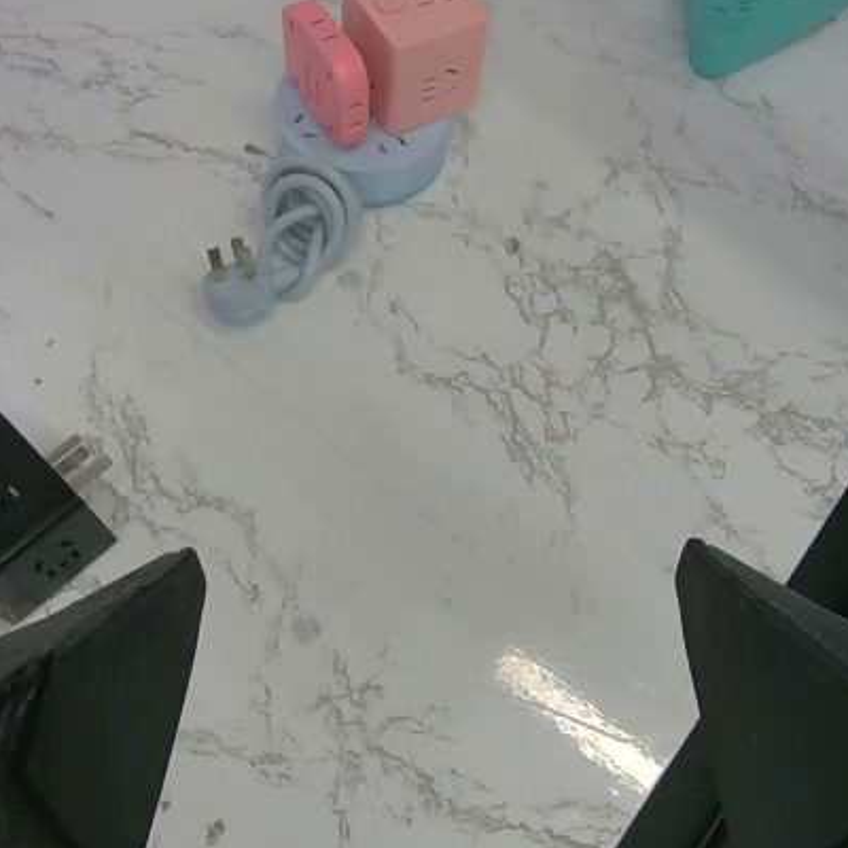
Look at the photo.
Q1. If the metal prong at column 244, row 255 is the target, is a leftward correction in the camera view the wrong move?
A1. no

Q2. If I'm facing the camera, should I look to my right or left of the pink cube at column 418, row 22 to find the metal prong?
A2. right

